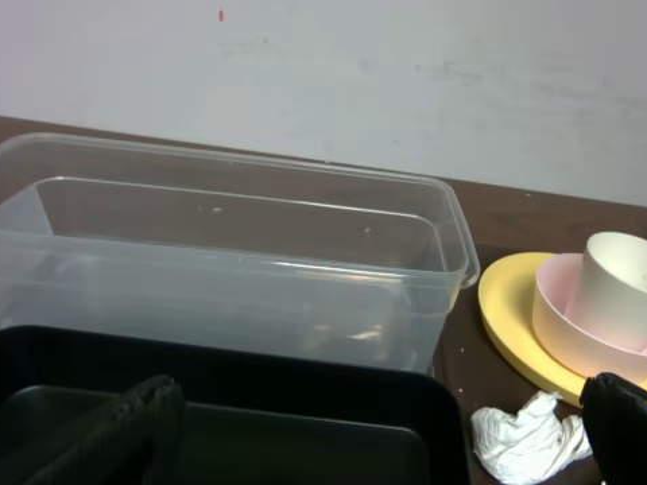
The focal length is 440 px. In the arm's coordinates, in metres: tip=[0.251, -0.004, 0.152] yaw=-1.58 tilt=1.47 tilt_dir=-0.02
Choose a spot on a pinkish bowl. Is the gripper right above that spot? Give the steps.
Pinkish bowl: pixel (592, 349)
Where the gripper would land: below the image
Error right in the image ≈ 0.167 m
Error up in the image ≈ 0.155 m
Image right, in the arm's axes = (cos(yaw), sin(yaw)) = (cos(-1.58), sin(-1.58)) = (-0.009, -1.000)
Image up, in the arm's axes = (-sin(yaw), cos(yaw)) = (1.000, -0.009)
Move = error right × image right + error up × image up = 0.167 × (-0.009, -1.000) + 0.155 × (1.000, -0.009) = (0.153, -0.168) m
Goal = tip + move = (0.251, -0.004) + (0.153, -0.168) = (0.404, -0.172) m
Length of the move = √(0.153² + (-0.168)²) = 0.227 m
Lined up (within 0.02 m)? 0.227 ≥ 0.02, so no
